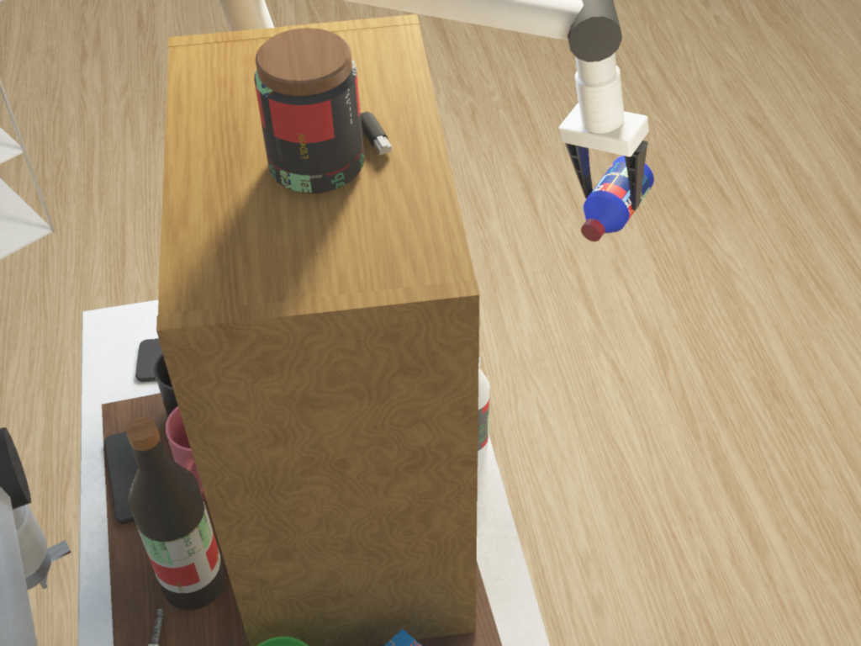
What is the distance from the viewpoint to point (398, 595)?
1.24 m

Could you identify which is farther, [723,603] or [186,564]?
[723,603]

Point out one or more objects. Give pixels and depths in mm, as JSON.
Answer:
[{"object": "bottle", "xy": [611, 201], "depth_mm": 1538}, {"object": "jar", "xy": [309, 109], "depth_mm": 924}]

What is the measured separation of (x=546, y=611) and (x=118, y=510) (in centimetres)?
89.7

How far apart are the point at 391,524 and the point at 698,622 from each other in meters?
1.07

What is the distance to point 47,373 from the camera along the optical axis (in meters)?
2.45

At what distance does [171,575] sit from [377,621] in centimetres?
23.8

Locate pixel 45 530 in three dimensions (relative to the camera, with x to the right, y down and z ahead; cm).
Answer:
(-73.3, 39.5, 218.0)

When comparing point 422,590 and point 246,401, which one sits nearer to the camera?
point 246,401

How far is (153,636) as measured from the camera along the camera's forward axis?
1.31 meters

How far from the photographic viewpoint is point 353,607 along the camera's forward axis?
124.3 cm

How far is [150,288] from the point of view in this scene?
2614mm

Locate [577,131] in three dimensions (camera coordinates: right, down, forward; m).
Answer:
(0.190, -0.247, 1.479)

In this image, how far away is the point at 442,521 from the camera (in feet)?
3.74

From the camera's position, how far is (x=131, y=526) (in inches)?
56.21

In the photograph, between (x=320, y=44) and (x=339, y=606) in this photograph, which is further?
(x=339, y=606)

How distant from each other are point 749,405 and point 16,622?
68.04 inches

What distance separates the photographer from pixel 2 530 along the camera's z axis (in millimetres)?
1005
